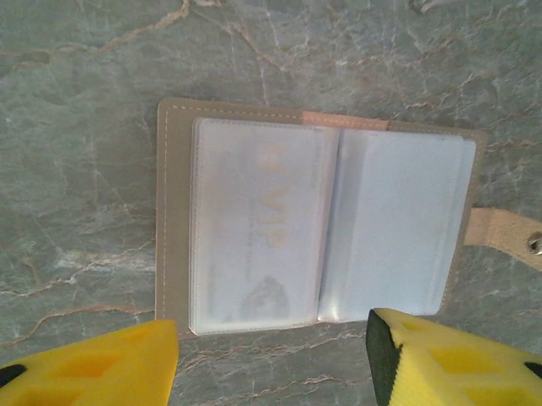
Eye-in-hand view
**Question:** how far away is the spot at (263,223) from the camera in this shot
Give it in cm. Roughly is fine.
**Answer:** 14 centimetres

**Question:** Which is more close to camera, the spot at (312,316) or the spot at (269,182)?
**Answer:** The spot at (269,182)

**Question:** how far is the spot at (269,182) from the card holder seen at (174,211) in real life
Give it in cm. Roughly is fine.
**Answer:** 4 centimetres

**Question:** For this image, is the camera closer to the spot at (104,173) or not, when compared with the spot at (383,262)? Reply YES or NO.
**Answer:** YES

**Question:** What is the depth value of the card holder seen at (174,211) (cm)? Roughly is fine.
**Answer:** 14 centimetres

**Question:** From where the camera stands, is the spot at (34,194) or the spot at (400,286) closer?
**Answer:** The spot at (34,194)

